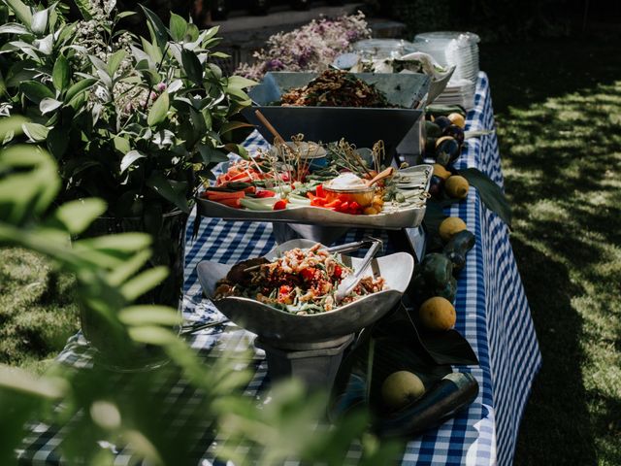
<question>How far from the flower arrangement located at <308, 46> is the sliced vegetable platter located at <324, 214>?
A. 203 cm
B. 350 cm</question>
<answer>A.</answer>
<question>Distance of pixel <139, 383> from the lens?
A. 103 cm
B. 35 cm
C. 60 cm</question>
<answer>A.</answer>
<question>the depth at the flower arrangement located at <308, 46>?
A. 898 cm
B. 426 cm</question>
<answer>B.</answer>
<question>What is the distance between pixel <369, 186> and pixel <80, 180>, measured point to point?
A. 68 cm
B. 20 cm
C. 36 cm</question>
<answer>A.</answer>
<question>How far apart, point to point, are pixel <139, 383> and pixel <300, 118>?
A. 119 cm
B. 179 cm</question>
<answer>B.</answer>
